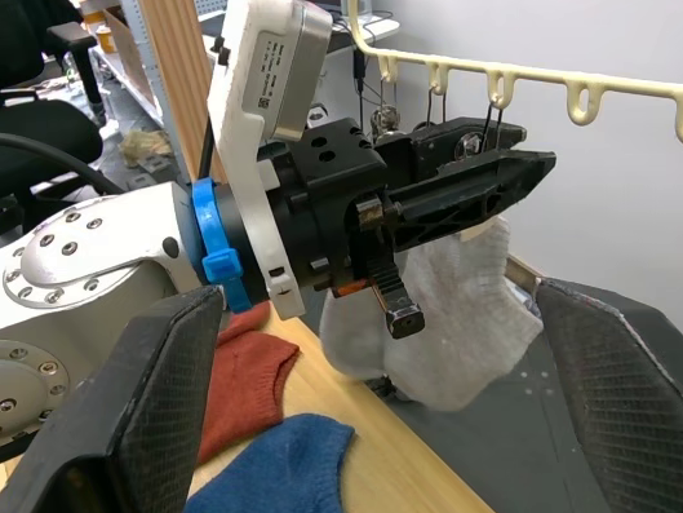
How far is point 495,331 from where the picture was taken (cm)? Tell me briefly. Point 495,331 has a depth from the camera of 28.5 cm.
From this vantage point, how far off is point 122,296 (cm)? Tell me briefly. From the lens, point 122,296 is about 16.6 cm away.
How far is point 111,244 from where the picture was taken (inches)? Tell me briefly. Point 111,244 sits 6.7 in from the camera.
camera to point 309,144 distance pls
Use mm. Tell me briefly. Measured from the camera, point 309,144 is 188 mm away.
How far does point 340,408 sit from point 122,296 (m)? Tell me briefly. The vector from point 122,296 to point 340,408 has a length of 0.260 m.
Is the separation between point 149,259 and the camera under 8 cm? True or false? false
